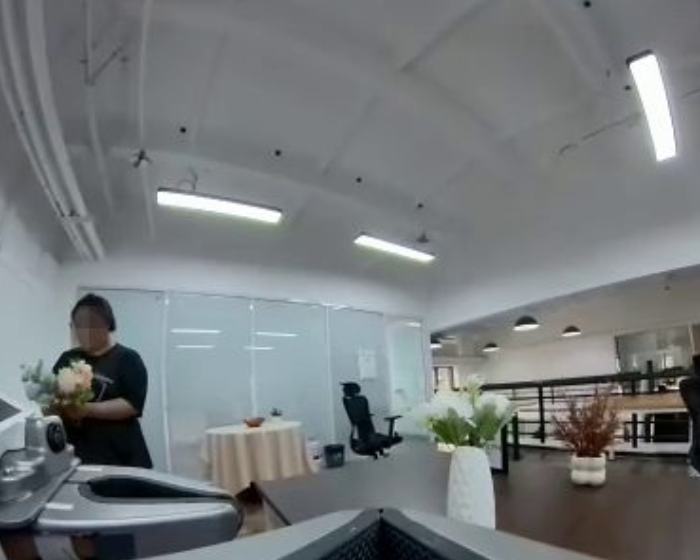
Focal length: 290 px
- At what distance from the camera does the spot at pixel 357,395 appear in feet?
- About 9.7 ft
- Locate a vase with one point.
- 469,486
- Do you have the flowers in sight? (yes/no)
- Yes
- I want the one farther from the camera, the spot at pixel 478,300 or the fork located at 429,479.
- This image doesn't seem to have a fork in it.
